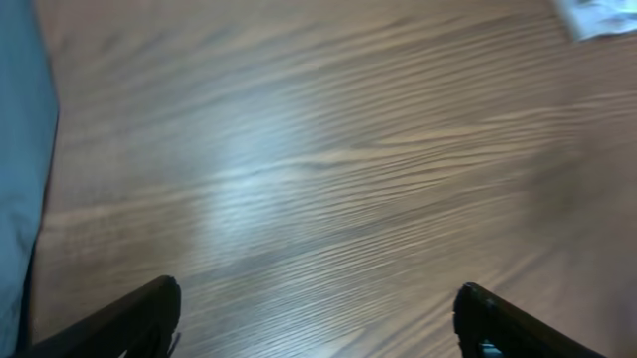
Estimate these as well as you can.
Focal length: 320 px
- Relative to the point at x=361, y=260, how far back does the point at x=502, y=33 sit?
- 8.6 centimetres
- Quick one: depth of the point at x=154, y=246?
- 23.8 centimetres
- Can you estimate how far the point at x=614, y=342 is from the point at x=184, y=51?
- 59.2 centimetres
